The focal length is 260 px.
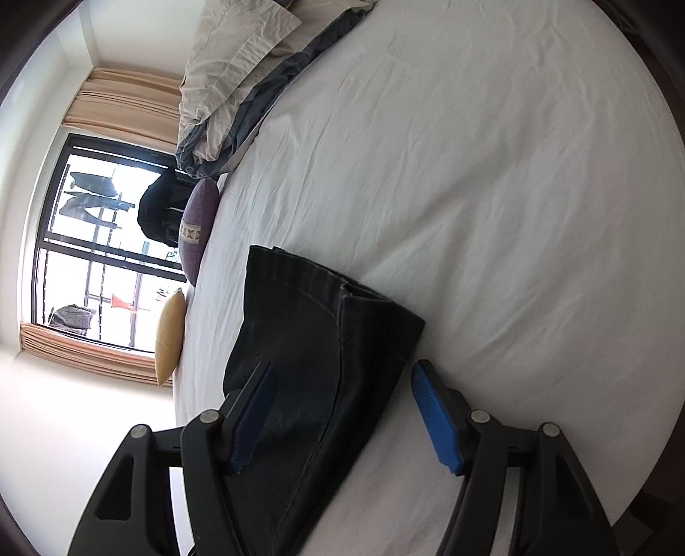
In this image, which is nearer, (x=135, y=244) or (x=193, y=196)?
(x=193, y=196)

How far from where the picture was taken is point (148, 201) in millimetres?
1396

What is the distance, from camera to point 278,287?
0.20 metres

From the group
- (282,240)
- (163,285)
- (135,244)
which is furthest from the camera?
(163,285)

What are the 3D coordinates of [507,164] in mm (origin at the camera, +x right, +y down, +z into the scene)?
(76, -60, 92)

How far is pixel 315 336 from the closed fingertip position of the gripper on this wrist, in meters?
0.05

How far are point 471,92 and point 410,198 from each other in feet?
0.28

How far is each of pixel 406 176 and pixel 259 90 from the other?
629 mm

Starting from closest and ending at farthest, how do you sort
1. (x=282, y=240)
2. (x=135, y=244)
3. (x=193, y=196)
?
1. (x=282, y=240)
2. (x=193, y=196)
3. (x=135, y=244)

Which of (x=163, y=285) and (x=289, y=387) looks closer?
(x=289, y=387)

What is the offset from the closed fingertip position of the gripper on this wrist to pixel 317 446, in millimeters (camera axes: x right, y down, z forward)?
(-16, 55, 9)

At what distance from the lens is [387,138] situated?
164 millimetres

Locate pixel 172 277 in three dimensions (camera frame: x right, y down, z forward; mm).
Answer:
(-1469, -146, 1917)

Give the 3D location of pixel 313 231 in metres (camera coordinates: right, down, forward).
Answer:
(-0.024, -0.053, 0.215)

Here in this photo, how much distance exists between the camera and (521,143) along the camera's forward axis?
3.38 inches

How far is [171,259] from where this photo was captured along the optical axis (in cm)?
194.6

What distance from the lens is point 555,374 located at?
0.216ft

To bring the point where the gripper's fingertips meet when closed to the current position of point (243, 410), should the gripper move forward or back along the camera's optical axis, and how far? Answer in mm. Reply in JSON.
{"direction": "back", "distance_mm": 52}

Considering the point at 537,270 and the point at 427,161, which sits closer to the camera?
the point at 537,270

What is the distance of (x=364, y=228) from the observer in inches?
6.46

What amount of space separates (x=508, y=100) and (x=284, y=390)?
0.768 ft

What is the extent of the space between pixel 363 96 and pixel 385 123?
0.08 m

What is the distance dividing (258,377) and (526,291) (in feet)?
0.36

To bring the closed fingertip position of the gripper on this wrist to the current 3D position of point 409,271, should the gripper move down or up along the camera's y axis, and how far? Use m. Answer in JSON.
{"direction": "up", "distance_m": 0.048}

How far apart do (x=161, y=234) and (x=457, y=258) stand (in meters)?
2.02

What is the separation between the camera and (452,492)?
8.0 cm

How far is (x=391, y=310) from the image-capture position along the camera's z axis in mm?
117
